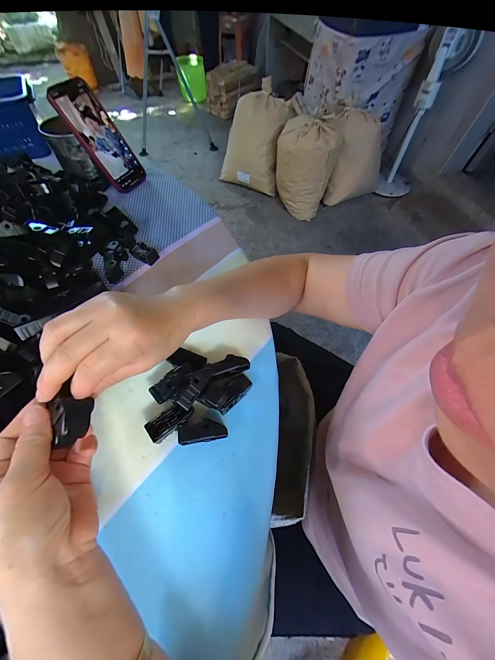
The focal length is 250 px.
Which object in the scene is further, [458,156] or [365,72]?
[458,156]

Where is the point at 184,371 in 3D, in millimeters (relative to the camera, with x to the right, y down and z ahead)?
(-69, 45, 275)

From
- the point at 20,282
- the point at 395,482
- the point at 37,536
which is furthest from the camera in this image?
the point at 20,282

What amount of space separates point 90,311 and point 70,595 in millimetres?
171

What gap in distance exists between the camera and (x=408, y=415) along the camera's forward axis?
218 mm

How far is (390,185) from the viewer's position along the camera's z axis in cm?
200.7

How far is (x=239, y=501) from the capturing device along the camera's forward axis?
24.2cm

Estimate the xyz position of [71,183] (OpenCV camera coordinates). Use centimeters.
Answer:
(-30.8, -25.6, 43.8)

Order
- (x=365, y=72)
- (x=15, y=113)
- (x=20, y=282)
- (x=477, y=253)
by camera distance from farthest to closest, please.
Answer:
(x=365, y=72)
(x=15, y=113)
(x=20, y=282)
(x=477, y=253)

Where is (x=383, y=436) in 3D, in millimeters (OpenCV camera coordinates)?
(129, 101, 238)

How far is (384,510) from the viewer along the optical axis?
0.640ft

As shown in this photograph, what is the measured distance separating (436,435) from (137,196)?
57.3 cm

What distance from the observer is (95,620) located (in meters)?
0.144

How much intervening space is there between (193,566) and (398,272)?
12.86 inches

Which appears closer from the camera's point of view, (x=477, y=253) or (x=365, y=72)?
(x=477, y=253)

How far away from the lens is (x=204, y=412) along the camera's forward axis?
0.281 metres

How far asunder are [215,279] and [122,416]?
0.594 feet

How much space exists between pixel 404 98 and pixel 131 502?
2709 millimetres

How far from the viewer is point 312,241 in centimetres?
165.8

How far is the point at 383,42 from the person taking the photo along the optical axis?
4.899 feet

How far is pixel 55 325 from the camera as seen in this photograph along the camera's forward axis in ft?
0.586

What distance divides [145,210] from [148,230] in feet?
0.208

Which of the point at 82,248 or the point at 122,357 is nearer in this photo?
the point at 122,357
